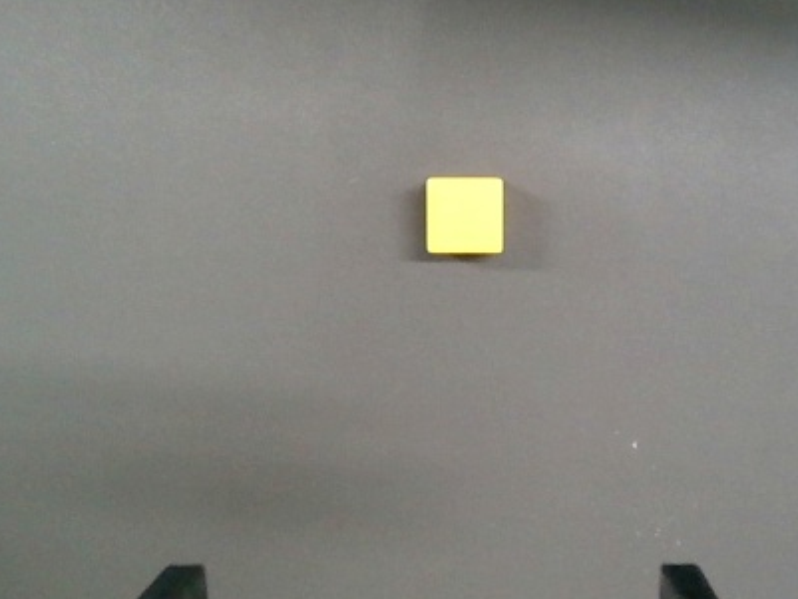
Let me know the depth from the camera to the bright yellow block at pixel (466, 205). 51.3cm.
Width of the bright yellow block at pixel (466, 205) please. 5.0cm.
